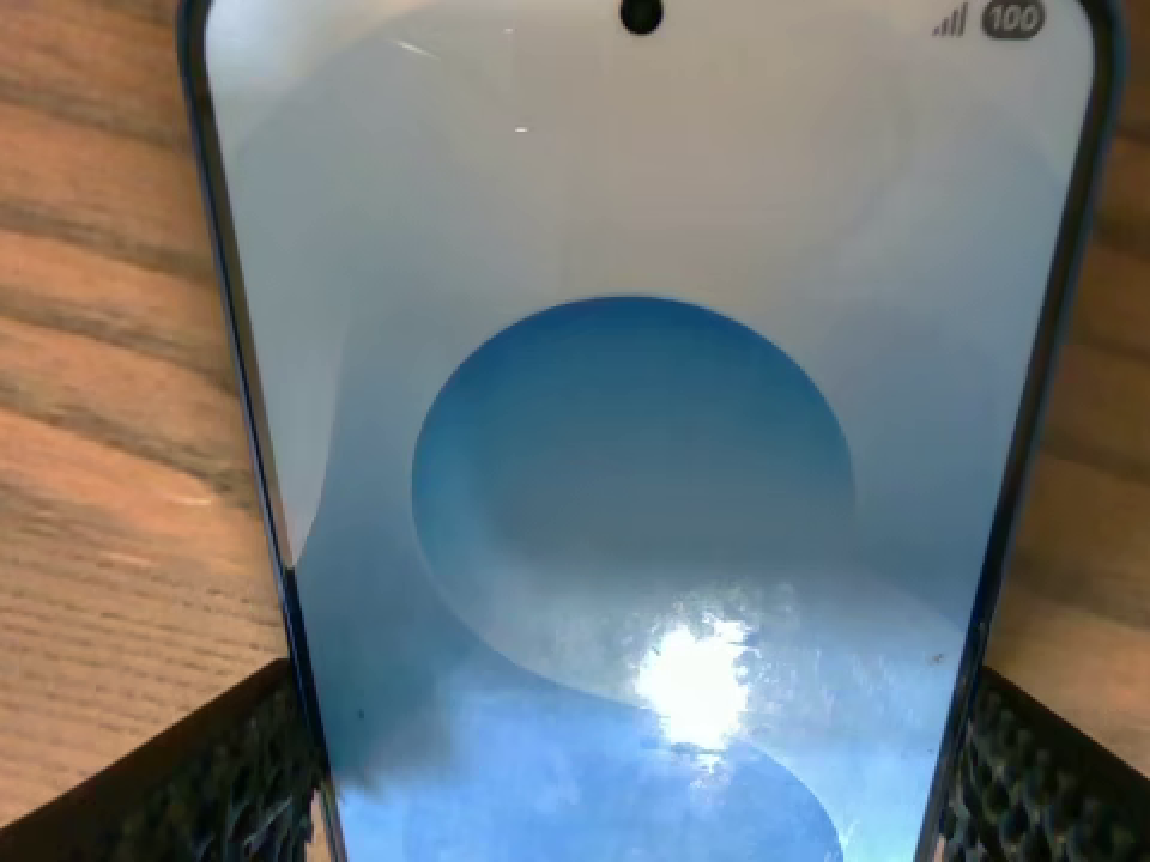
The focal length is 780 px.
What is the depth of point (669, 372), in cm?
7.3
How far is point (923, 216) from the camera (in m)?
0.067
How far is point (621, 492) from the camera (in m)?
0.077
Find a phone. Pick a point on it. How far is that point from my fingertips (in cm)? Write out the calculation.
Where the fingertips would meet: at (630, 707), depth ~ 9.5 cm
Phone: at (650, 243), depth ~ 6.9 cm
Ahead = object depth - fingertip depth = 6.9 - 9.5 = -2.6 cm
Right of the fingertips ~ 0.2 cm
Down from the fingertips ~ -5.0 cm
Distance = sqrt(ahead**2 + right**2 + down**2) = sqrt((-2.6)**2 + 0.2**2 + (-5.0)**2) = 5.6 cm
